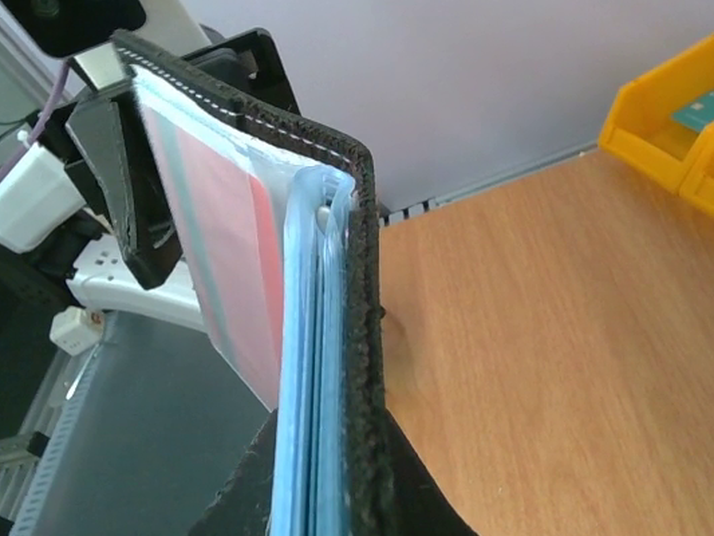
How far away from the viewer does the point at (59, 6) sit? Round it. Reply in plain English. The distance between the camera and the point at (59, 6) comes out to 17 cm.
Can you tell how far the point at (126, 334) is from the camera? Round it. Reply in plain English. The camera sees the point at (126, 334) at a depth of 81 cm.
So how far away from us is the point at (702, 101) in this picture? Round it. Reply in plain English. From the lens, the point at (702, 101) is about 58 cm away.
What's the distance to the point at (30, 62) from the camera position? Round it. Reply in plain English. In camera coordinates, the point at (30, 62) has a depth of 61 cm.
